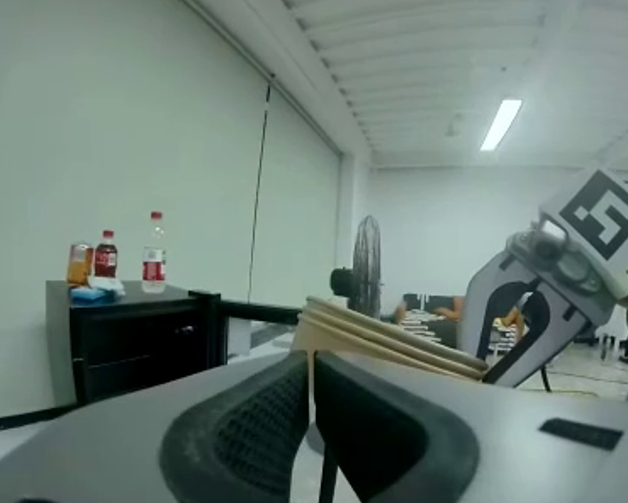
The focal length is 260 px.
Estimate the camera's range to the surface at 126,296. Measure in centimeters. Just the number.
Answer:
55.9
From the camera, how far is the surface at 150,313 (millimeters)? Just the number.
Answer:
550
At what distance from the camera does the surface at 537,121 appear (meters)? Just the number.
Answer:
2.349
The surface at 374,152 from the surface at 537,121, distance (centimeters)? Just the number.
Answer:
245.5
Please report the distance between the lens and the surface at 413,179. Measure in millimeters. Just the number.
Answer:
3894
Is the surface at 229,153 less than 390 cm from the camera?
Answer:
yes
